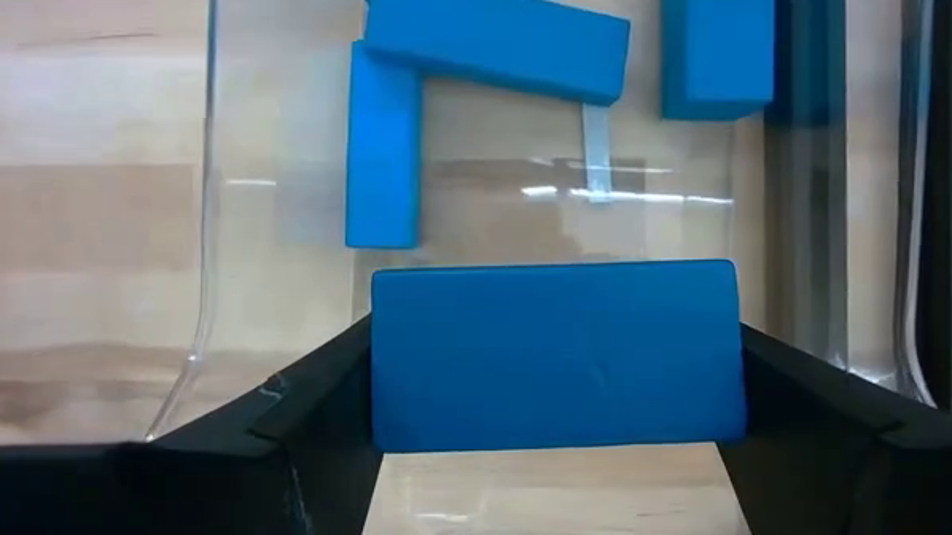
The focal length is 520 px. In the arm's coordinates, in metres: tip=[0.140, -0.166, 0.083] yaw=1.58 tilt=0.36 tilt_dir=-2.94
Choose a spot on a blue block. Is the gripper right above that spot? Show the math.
Blue block: pixel (559, 355)
Where the gripper would land: (556, 335)
Error right in the picture ≈ 0.000 m
Error up in the picture ≈ 0.002 m
Picture right, in the arm's axes = (cos(yaw), sin(yaw)) = (cos(1.58), sin(1.58)) = (-0.009, 1.000)
Picture up, in the arm's axes = (-sin(yaw), cos(yaw)) = (-1.000, -0.009)
Move = error right * picture right + error up * picture up = 0.000 * (-0.009, 1.000) + 0.002 * (-1.000, -0.009) = (-0.002, 0.000) m
New position = tip + move = (0.140, -0.166) + (-0.002, 0.000) = (0.138, -0.166) m
Length of the move = sqrt((-0.002)^2 + 0.000^2) = 0.002 m
Lined up (within 0.02 m)? 0.002 < 0.02, so yes
